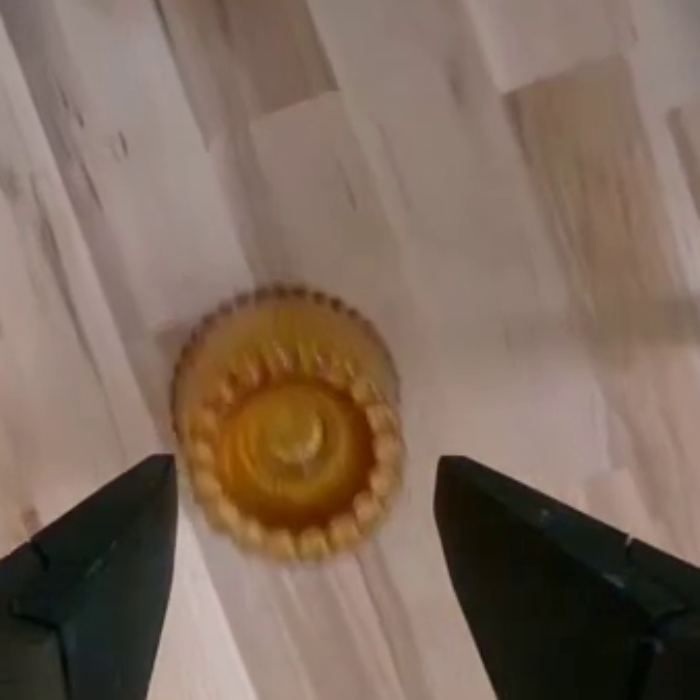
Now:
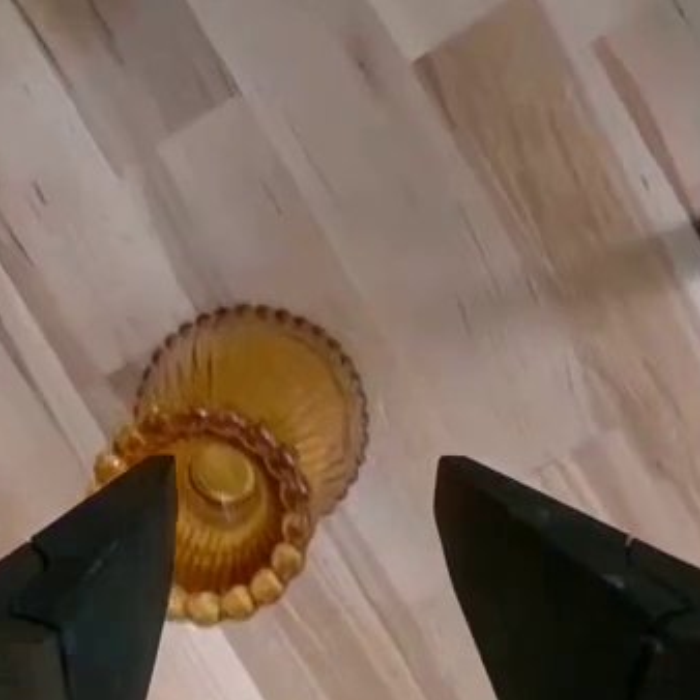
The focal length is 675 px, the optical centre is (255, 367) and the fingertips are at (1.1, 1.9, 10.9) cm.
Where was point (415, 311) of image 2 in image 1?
[463, 325]
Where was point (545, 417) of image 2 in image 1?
[564, 445]
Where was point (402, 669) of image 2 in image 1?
[390, 673]
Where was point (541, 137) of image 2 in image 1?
[605, 186]
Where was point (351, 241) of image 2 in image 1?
[415, 248]
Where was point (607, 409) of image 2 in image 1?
[621, 448]
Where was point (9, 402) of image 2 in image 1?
[49, 337]
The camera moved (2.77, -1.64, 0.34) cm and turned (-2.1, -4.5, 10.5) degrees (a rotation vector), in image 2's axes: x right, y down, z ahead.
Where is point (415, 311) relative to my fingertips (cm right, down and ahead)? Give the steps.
Same point in image 1: (463, 325)
Lens distortion: small
With the camera's turn undone = (463, 325) rotated by (2.1, 4.5, -10.5) degrees = (509, 255)
Parallax in x = 509 - 415 = 94 px
Pixels from centre = 509 - 255 = 254 px
Depth = (focal length * move right - pixels from centre * move ahead) / parallax = (675 * 2.77 - 254 * 0.34) / 94 = (1869.75 - 86.36) / 94 = 1783.39 / 94 = 19.0 cm
Right of the camera = (x - centre x) * depth / focal length = (415 - 255) * 19.0 / 675 = 4.5 cm
Down from the camera = (y - centre y) * depth / focal length = (311 - 367) * 19.0 / 675 = -1.6 cm
Offset = (right, down, depth) - fingertips = (4.5, -1.6, 19.0) - (1.1, 1.9, 10.9) = (3.4, -3.5, 8.1) cm
Is that point where the fingertips would close? no
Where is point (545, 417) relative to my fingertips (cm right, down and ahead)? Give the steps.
Same point in image 1: (564, 445)
Lens distortion: small
With the camera's turn undone = (564, 445) rotated by (2.1, 4.5, -10.5) degrees = (637, 358)
Parallax in x = 637 - 545 = 92 px
Pixels from centre = 637 - 255 = 382 px
Depth = (focal length * move right - pixels from centre * move ahead) / parallax = (675 * 2.77 - 382 * 0.34) / 92 = (1869.75 - 129.88) / 92 = 1739.87 / 92 = 18.9 cm
Right of the camera = (x - centre x) * depth / focal length = (545 - 255) * 18.9 / 675 = 8.1 cm
Down from the camera = (y - centre y) * depth / focal length = (417 - 367) * 18.9 / 675 = 1.4 cm
Offset = (right, down, depth) - fingertips = (8.1, 1.4, 18.9) - (1.1, 1.9, 10.9) = (7.0, -0.5, 8.0) cm
Is that point where the fingertips would close? no
